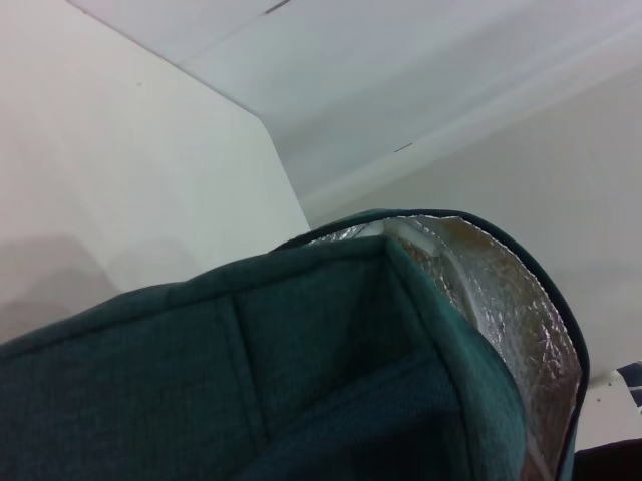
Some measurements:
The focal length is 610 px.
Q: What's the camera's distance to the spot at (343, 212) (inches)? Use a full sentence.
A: The distance from the camera to the spot at (343, 212) is 59.5 inches.
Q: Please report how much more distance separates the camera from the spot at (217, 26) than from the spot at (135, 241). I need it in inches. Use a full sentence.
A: Subtracting the depth of the spot at (135, 241) from that of the spot at (217, 26) gives 6.5 inches.
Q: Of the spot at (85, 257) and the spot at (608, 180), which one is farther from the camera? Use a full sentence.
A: For the spot at (608, 180) versus the spot at (85, 257), the deeper object is the spot at (608, 180).
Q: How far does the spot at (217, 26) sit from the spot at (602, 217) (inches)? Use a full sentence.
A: distance from the spot at (602, 217) to the spot at (217, 26) is roughly 43.7 inches
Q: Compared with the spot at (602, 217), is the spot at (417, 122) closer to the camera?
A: yes
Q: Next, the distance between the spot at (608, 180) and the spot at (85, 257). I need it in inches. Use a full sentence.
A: The spot at (608, 180) and the spot at (85, 257) are 50.9 inches apart.
